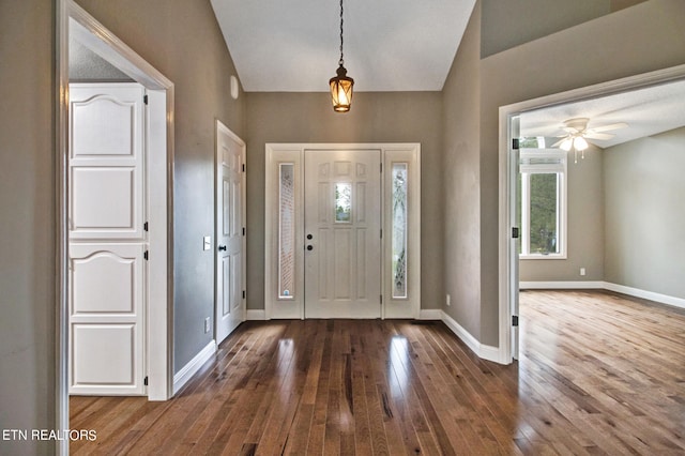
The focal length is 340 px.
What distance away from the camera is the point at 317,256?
4449mm

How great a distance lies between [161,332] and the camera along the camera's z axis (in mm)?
2432

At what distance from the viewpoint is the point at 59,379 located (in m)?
1.47

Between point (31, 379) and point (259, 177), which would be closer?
point (31, 379)

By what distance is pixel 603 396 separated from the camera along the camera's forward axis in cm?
247

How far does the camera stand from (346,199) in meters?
4.45

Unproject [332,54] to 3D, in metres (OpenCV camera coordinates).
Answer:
(-0.12, -1.99, 3.91)

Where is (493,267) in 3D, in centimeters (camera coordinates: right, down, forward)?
(139, 36, 313)

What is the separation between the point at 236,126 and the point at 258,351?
2544 millimetres

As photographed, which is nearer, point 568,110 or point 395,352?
point 395,352

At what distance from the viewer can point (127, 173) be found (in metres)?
2.46

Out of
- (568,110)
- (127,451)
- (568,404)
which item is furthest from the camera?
(568,110)

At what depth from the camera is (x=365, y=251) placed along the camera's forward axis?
14.6 feet

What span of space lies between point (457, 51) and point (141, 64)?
3.16 metres

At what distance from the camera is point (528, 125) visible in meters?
5.28

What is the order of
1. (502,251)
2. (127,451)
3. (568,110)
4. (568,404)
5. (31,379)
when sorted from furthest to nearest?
(568,110) → (502,251) → (568,404) → (127,451) → (31,379)

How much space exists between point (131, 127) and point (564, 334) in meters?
4.70

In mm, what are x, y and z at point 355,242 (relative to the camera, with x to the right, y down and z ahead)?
(174, 188, 4445)

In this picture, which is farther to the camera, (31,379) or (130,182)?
(130,182)

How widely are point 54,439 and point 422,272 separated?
3.73 meters

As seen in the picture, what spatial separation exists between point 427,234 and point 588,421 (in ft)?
8.37

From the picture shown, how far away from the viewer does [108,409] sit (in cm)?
232

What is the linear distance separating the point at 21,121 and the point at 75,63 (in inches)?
52.5
